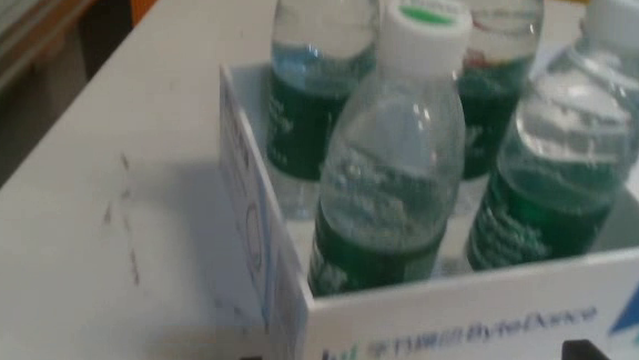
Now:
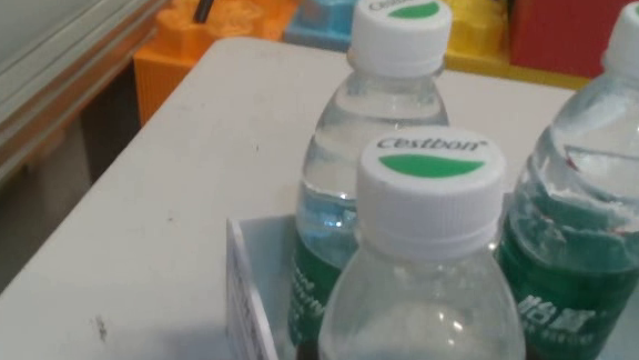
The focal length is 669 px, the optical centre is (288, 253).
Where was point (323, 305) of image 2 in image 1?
[291, 122]
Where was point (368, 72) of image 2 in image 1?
out of view
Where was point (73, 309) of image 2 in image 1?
[101, 148]
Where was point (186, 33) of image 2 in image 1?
out of view
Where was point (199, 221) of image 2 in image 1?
[195, 88]
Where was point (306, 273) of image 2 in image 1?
[278, 98]
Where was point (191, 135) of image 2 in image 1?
[185, 21]
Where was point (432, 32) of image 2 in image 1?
out of view
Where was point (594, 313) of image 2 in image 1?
[483, 127]
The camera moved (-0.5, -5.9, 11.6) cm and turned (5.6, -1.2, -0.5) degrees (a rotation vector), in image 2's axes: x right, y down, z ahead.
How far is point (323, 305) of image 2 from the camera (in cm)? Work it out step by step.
In image 1: (291, 122)
Lens distortion: small
With the camera's turn undone = (291, 122) rotated by (-5.6, 1.2, 0.5) degrees = (306, 189)
Disparity in y = 189 - 305 = -116 px
Pixels from centre = 189 - 253 = -64 px
Depth = (focal length * move down - pixels from centre * move ahead) / disparity = (669 * (-5.9) - (-64) * 11.6) / (-116) = (-3947.1 - (-742.4)) / (-116) = -3204.7 / (-116) = 27.6 cm
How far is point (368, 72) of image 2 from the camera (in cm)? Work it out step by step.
In image 1: out of view, so can't triangulate
Estimated depth: about 22.6 cm
